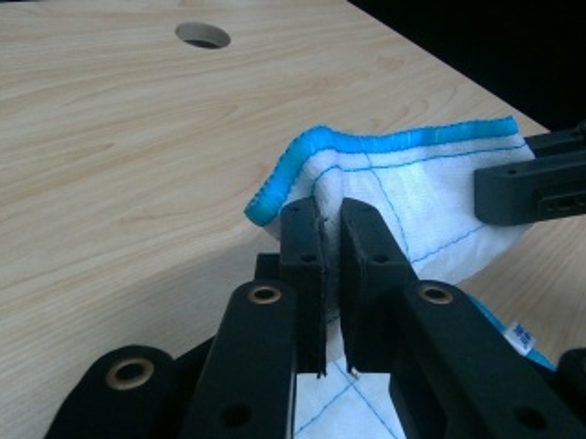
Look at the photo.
Camera-wise, point 405,161 or point 180,286, which is closer? Answer: point 405,161
Compute the depth of point 400,224 in camera coordinates. Answer: about 118 mm
depth from camera for point 127,171 Answer: about 231 mm
Range to point 367,319? Answer: about 78 mm
Is point 358,74 nearer to the point the photo was taken from than point 553,202? (Y/N) Answer: N
What's the distance between point 553,202 and point 400,224? Answer: about 62 mm
